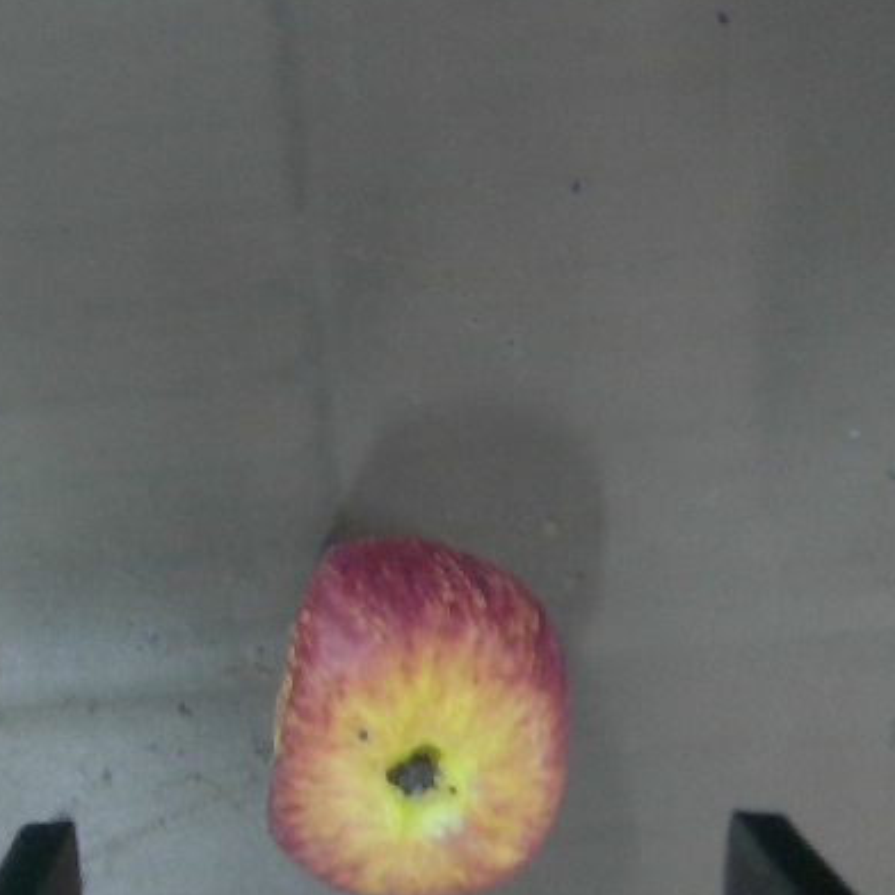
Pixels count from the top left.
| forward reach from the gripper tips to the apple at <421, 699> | 3.0 cm |
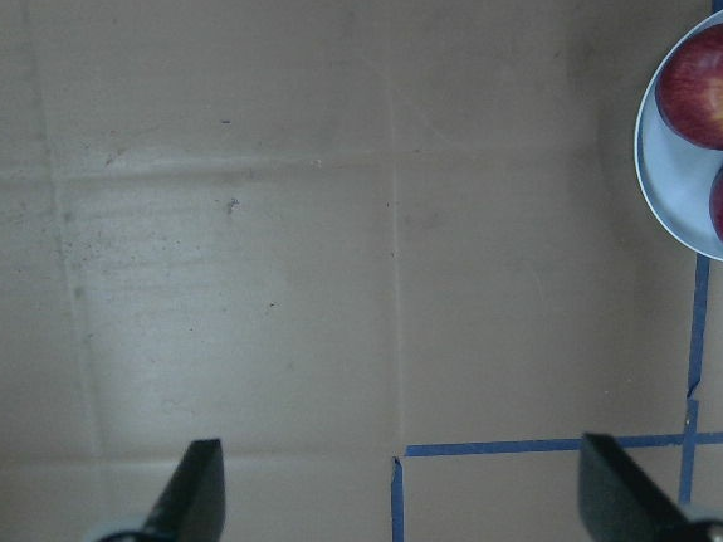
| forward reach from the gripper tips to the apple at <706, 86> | 19.7 cm |
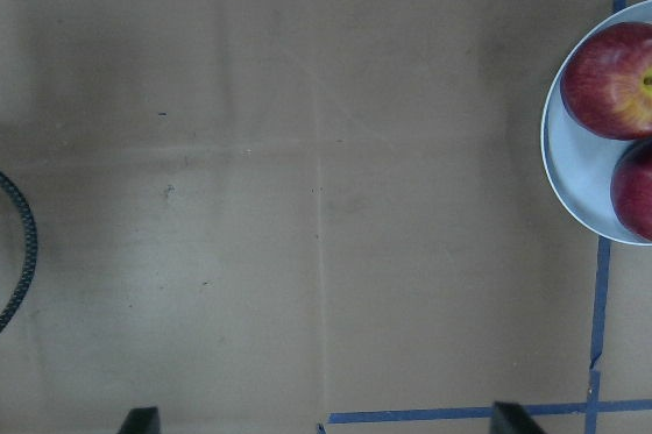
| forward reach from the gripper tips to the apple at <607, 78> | 19.7 cm |
